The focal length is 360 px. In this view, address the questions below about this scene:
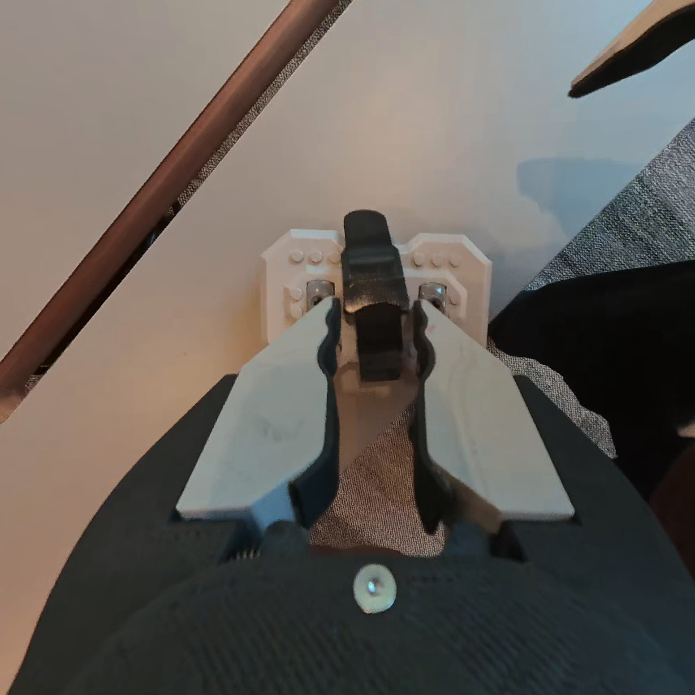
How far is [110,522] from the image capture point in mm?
66

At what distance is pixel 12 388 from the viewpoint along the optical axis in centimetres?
22.2

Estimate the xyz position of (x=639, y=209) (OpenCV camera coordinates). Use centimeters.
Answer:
(74.4, -35.0, 83.6)

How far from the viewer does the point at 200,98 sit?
0.18m

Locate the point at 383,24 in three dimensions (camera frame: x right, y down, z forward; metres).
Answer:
(0.018, -0.153, 0.166)

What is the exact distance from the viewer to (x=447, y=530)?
0.07 meters

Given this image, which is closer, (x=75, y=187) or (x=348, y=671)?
(x=348, y=671)

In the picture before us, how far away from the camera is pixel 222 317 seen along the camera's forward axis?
19.9 centimetres

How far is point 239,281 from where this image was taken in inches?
7.68

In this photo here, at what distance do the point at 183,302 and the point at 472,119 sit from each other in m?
0.17

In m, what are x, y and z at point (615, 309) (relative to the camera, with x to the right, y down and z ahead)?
(0.309, -0.043, 0.383)

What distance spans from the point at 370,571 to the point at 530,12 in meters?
0.23

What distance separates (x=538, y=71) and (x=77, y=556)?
0.24 m

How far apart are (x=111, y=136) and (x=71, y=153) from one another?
0.072 feet

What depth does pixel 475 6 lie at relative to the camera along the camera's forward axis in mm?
161

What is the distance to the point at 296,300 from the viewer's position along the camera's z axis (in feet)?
0.51

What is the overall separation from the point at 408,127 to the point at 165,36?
12.2cm

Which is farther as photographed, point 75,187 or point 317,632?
point 75,187

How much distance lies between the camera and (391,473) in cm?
101.9

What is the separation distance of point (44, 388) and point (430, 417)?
22.5 centimetres
